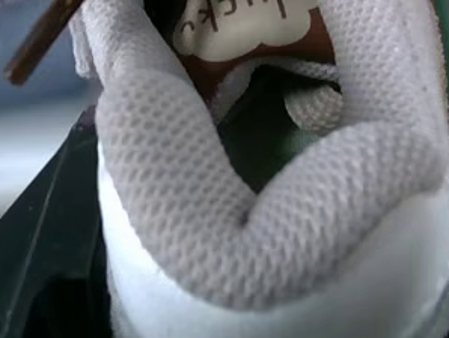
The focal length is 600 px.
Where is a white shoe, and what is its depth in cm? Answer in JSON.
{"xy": [303, 284], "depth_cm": 5.4}
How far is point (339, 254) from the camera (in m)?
0.05
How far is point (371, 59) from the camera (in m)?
0.06
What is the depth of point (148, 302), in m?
0.06
